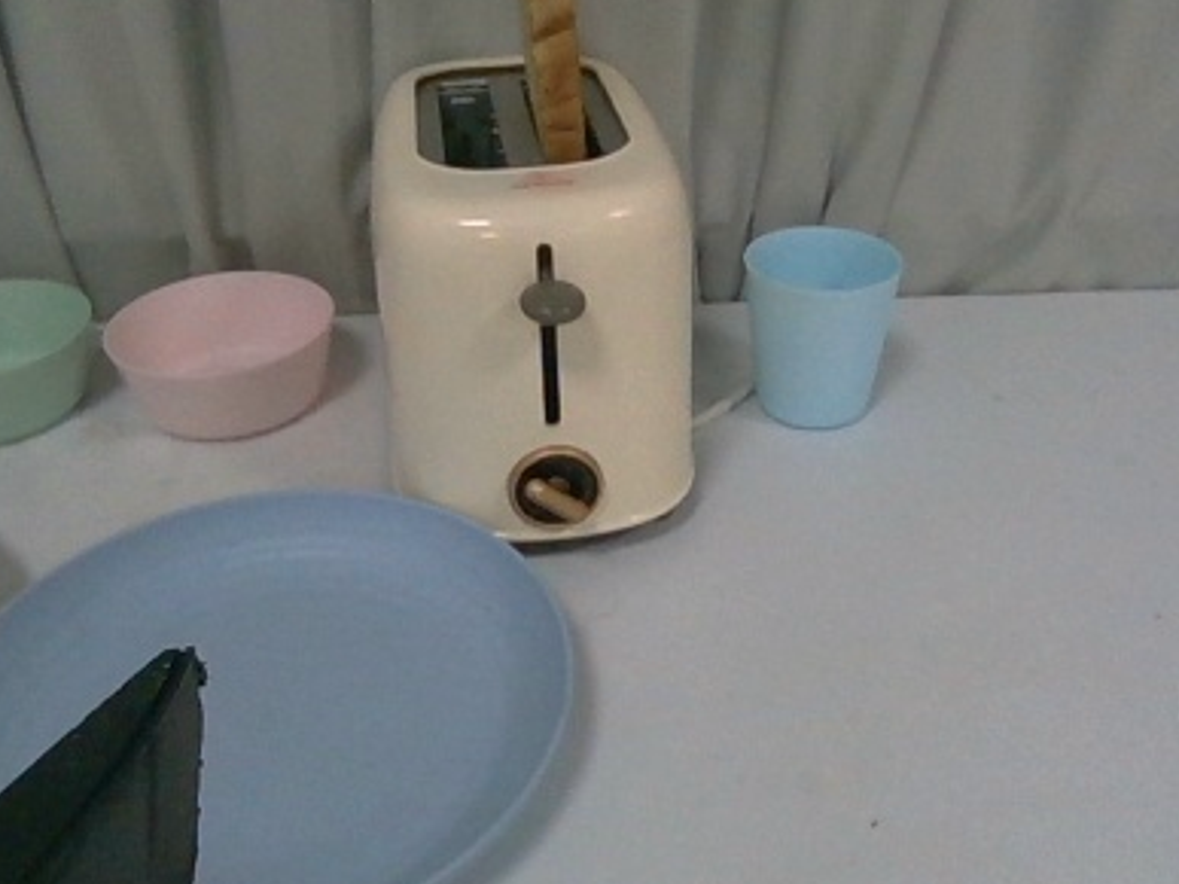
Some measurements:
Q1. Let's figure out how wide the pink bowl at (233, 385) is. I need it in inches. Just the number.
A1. 4.5

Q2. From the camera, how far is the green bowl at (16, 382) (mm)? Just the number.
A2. 601

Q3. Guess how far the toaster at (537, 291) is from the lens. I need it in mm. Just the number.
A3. 452

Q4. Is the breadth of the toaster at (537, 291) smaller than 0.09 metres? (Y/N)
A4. N

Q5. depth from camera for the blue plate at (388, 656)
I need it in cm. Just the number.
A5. 47.6

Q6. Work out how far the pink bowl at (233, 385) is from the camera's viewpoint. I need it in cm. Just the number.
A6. 59.6

